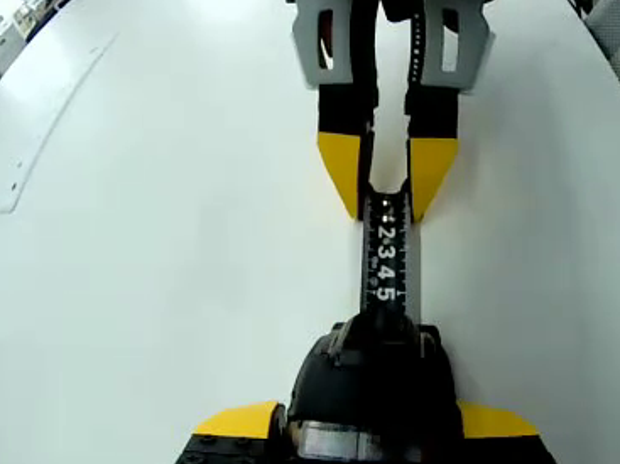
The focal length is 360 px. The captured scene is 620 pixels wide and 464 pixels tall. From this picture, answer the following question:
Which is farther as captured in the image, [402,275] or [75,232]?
[75,232]

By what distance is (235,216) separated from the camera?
21.7cm

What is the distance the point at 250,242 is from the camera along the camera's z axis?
0.677 ft

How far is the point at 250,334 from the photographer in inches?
7.22

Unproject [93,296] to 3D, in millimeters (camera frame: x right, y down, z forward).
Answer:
(-158, 43, 221)

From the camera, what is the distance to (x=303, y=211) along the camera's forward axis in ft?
0.68

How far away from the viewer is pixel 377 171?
20.7 centimetres

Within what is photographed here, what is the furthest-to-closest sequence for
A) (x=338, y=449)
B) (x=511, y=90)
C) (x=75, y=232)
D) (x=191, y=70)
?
1. (x=191, y=70)
2. (x=75, y=232)
3. (x=511, y=90)
4. (x=338, y=449)

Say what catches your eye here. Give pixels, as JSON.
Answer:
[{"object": "black tape measure case", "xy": [362, 422]}]

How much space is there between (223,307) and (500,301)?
148 mm

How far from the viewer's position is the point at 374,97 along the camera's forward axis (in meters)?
0.16

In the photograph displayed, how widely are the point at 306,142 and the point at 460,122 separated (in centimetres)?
10.1

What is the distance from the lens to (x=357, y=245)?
190mm

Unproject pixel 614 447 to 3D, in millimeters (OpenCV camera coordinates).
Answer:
(150, 114, 107)

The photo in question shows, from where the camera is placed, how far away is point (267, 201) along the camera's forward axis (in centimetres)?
21.6

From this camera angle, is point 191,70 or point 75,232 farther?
point 191,70

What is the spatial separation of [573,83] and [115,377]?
38.6 centimetres

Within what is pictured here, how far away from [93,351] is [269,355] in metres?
0.13
